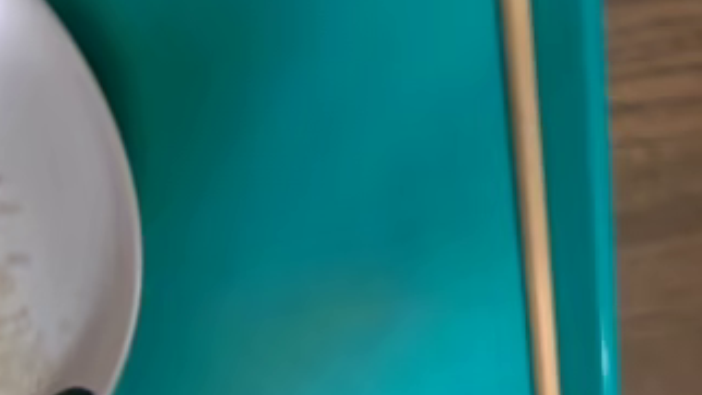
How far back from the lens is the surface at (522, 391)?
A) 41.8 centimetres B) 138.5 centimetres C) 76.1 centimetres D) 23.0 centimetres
D) 23.0 centimetres
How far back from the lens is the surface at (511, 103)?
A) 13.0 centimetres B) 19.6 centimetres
B) 19.6 centimetres
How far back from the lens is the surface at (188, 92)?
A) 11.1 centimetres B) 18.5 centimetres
B) 18.5 centimetres
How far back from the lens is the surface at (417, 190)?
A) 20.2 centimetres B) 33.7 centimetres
A) 20.2 centimetres
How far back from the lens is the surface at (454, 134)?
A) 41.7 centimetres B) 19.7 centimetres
B) 19.7 centimetres
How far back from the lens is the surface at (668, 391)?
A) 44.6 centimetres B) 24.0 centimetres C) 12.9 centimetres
B) 24.0 centimetres
